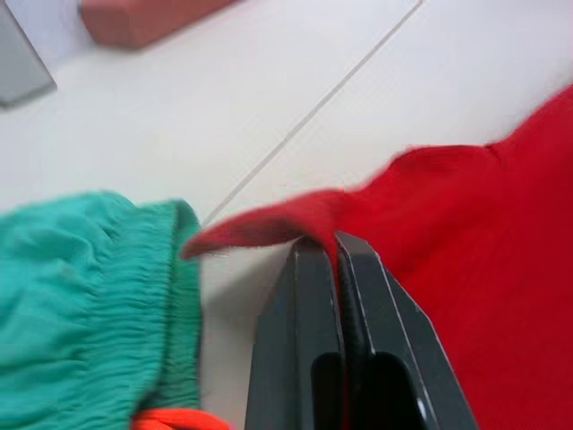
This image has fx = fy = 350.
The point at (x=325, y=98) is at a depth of 11.3 inches.
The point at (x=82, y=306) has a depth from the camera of 5.2 inches.
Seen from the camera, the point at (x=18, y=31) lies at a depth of 13.8 inches.
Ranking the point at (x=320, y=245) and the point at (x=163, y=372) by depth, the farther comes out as the point at (x=163, y=372).
